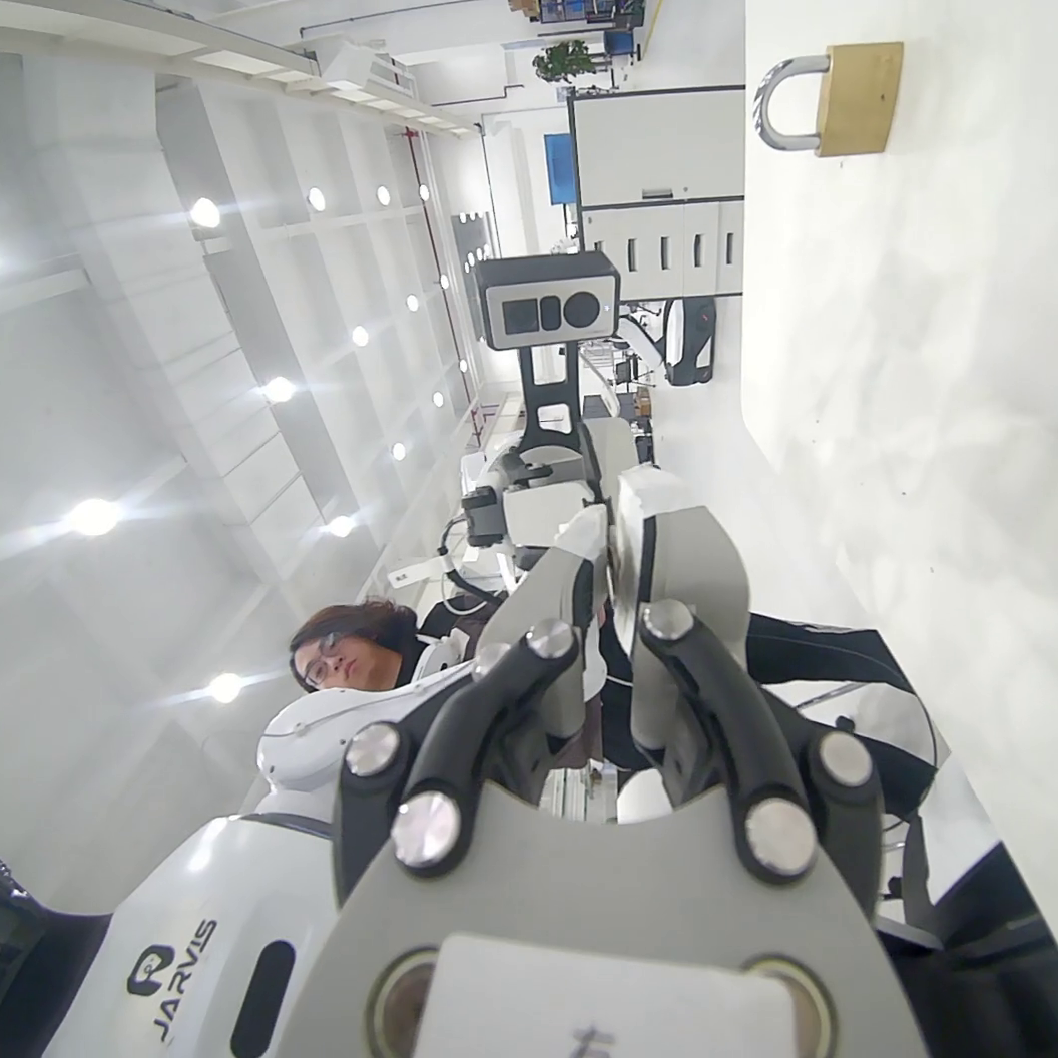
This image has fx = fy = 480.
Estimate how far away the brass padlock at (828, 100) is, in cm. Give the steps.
Physical span ≈ 4.2 cm
Endpoints: (826, 55), (832, 156)
Apparent span = √((832 − 826)² + (156 − 55)²) = 101 px
Depth = focal length × physical span / apparent span = 480 × 4.2 / 101 = 20.0 cm
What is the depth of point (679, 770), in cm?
8.3
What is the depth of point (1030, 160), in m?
0.14
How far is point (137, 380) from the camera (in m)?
3.03
